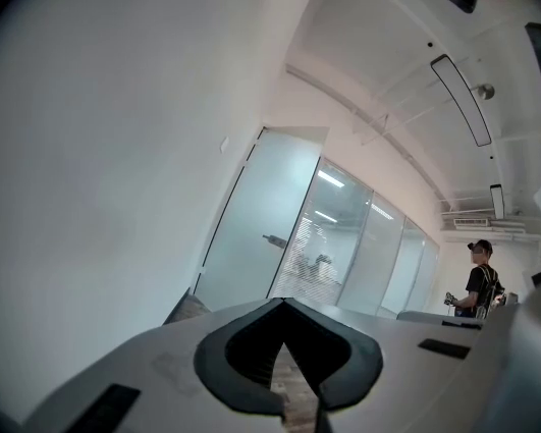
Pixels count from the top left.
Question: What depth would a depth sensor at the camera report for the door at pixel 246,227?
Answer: ~1.51 meters

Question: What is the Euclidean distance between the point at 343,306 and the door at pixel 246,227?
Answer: ~1.91 meters

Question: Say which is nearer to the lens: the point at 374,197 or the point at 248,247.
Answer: the point at 248,247

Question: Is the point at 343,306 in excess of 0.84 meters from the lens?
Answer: yes

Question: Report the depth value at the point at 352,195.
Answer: ~2.07 meters

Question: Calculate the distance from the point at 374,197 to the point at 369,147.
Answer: ~0.84 meters

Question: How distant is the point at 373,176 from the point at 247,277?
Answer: ~2.37 meters

